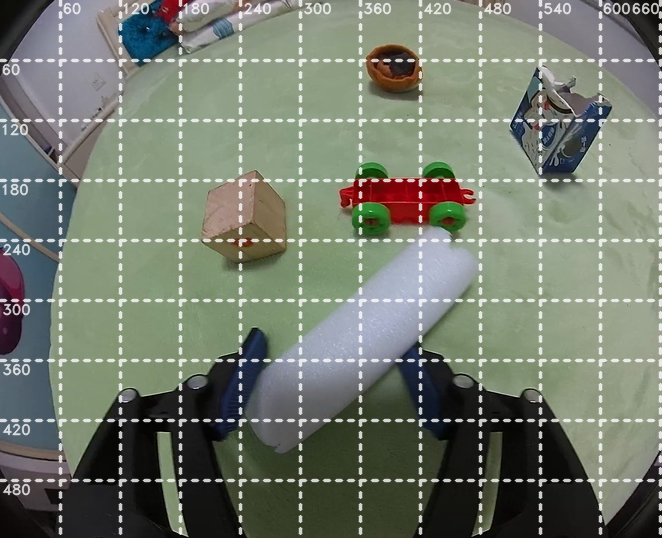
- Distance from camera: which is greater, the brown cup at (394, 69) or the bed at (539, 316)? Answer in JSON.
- {"answer": "brown cup"}
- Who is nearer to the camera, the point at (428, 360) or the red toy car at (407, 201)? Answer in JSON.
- {"answer": "point at (428, 360)"}
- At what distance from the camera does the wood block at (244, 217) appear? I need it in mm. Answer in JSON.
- {"answer_mm": 117}
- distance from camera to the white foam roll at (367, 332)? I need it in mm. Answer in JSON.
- {"answer_mm": 94}
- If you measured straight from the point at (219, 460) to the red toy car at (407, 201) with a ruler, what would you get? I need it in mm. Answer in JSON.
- {"answer_mm": 168}
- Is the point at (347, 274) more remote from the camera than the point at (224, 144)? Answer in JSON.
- {"answer": false}
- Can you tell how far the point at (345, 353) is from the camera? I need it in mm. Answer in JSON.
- {"answer_mm": 92}
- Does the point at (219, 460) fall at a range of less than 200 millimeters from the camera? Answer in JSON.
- {"answer": true}
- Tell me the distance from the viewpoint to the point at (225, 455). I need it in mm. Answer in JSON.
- {"answer_mm": 97}
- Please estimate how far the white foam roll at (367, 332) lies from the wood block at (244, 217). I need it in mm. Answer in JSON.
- {"answer_mm": 77}
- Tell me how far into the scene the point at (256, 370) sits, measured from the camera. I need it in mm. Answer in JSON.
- {"answer_mm": 99}
